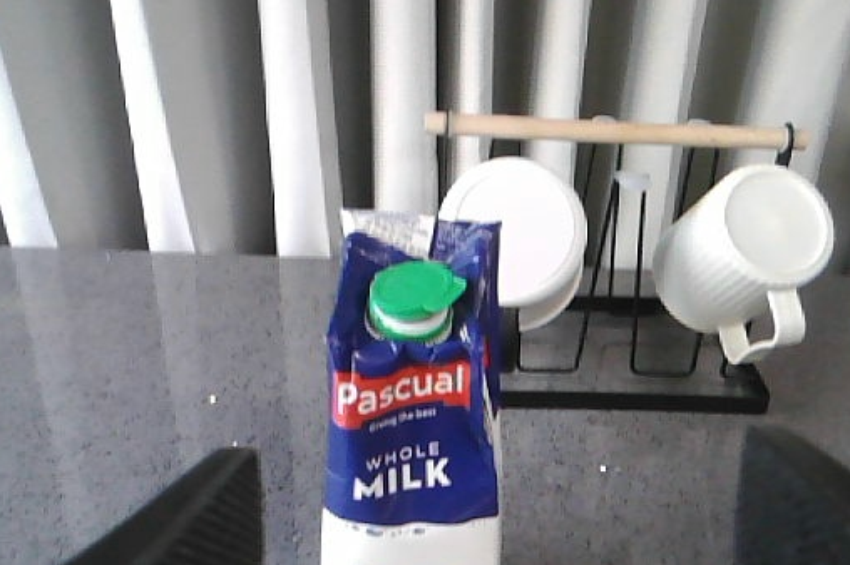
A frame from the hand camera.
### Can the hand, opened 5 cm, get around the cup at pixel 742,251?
no

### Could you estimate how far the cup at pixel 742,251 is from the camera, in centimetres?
46.0

